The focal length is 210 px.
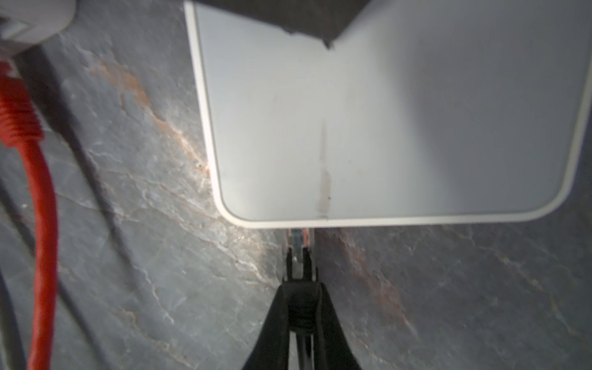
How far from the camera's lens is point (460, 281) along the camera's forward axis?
91 mm

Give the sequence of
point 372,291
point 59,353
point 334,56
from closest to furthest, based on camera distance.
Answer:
point 334,56 < point 372,291 < point 59,353

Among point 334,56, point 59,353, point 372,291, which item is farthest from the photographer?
point 59,353

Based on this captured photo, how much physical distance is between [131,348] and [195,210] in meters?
0.09

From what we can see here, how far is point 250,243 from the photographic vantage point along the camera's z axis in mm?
94

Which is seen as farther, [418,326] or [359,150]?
[418,326]

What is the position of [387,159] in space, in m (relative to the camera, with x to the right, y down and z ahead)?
(0.032, -0.006, 0.075)

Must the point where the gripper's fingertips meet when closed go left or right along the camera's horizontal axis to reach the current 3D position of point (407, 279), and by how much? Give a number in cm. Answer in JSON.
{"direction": "right", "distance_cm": 4.9}

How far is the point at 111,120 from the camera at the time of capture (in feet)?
0.28

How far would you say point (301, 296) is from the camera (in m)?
0.08

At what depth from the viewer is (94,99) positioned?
0.09 metres

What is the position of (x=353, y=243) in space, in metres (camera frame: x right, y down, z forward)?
(0.024, 0.027, 0.091)

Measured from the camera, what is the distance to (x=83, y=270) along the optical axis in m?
0.10

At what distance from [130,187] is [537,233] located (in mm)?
172

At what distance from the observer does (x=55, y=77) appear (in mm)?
84

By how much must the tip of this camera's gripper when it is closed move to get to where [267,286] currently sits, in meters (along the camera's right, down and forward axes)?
(-0.014, -0.002, 0.004)

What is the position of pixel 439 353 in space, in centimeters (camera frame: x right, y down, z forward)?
(6.7, 7.9, 10.0)

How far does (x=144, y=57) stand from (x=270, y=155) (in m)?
0.06

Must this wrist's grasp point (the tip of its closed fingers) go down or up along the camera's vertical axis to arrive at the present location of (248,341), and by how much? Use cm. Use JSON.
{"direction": "down", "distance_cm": 2.9}

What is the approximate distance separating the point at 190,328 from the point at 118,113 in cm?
10.2

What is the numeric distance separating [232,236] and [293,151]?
48 millimetres

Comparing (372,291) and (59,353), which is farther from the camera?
(59,353)

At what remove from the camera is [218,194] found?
76 millimetres

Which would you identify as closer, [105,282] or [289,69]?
[289,69]

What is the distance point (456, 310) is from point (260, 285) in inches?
3.56

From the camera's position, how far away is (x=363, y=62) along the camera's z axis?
69mm

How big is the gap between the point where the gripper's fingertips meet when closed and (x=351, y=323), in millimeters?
31
